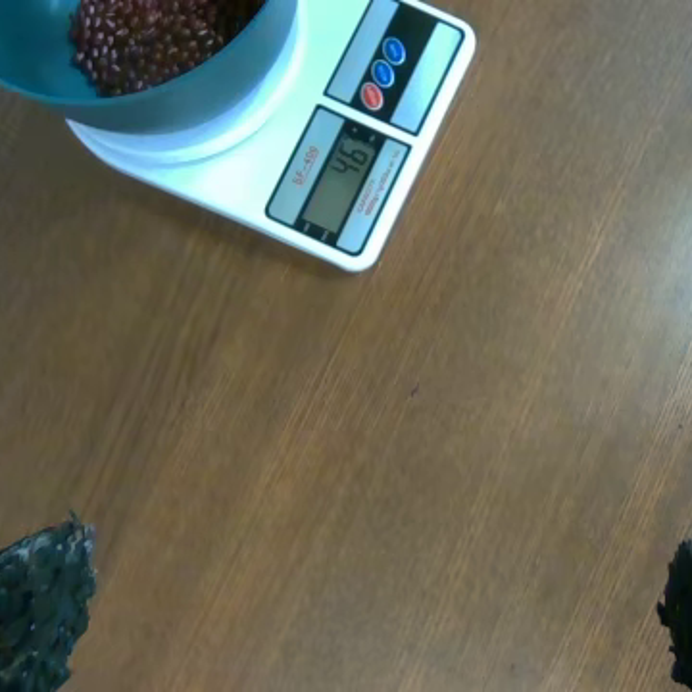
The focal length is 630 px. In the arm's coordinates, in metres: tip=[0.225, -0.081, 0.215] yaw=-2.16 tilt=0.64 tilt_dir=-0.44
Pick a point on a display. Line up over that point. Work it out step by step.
Display: at (346, 166)
Where the gripper would land: (434, 490)
Offset right in the picture: about -0.044 m
Offset up in the picture: about 0.169 m
Picture right, in the arm's axes = (cos(yaw), sin(yaw)) = (cos(-2.16), sin(-2.16)) = (-0.556, -0.831)
Picture up, in the arm's axes = (-sin(yaw), cos(yaw)) = (0.831, -0.556)
Move = offset right * picture right + offset up * picture up = -0.044 * (-0.556, -0.831) + 0.169 * (0.831, -0.556) = (0.165, -0.057) m
Target = tip + move = (0.225, -0.081) + (0.165, -0.057) = (0.390, -0.138) m
Length of the move = sqrt(0.165^2 + (-0.057)^2) = 0.175 m
Lined up to begin with (within 0.02 m)? 0.175 >= 0.02, so no
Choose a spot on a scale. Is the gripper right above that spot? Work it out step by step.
Scale: at (300, 164)
Where the gripper would land: (434, 490)
Offset right in the picture: about -0.069 m
Offset up in the picture: about 0.169 m
Picture right, in the arm's axes = (cos(yaw), sin(yaw)) = (cos(-2.16), sin(-2.16)) = (-0.556, -0.831)
Picture up, in the arm's axes = (-sin(yaw), cos(yaw)) = (0.831, -0.556)
Move = offset right * picture right + offset up * picture up = -0.069 * (-0.556, -0.831) + 0.169 * (0.831, -0.556) = (0.179, -0.037) m
Target = tip + move = (0.225, -0.081) + (0.179, -0.037) = (0.404, -0.118) m
Length of the move = sqrt(0.179^2 + (-0.037)^2) = 0.183 m
Lined up (within 0.02 m)? 0.183 >= 0.02, so no
